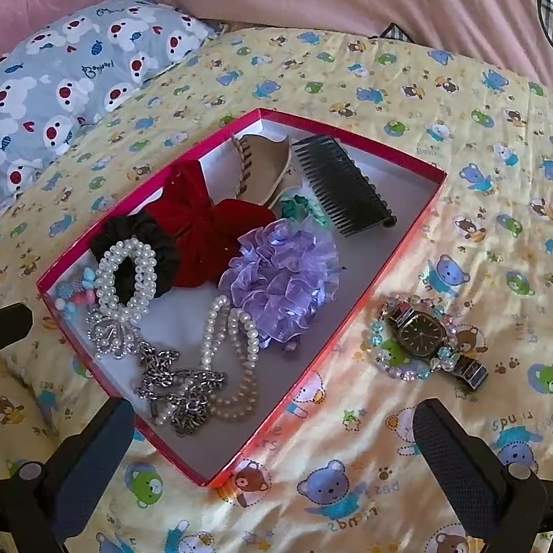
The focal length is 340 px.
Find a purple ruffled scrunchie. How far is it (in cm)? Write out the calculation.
Position in the image: (283, 274)
Edges: (240, 308), (332, 239)
Span in the image = √((332 - 240)² + (308 - 239)²) = 115 px
True span ≈ 6.7 cm
Depth = focal length · true span / span in the image = 340 · 6.7 / 115 = 19.8 cm
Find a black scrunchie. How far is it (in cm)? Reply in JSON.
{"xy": [138, 224], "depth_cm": 23.9}
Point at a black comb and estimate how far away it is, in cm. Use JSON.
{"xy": [347, 195], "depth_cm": 26.3}
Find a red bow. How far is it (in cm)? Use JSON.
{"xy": [204, 229], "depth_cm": 24.8}
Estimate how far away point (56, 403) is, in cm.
19.6
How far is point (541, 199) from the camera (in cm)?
24.1
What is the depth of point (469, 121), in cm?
29.0
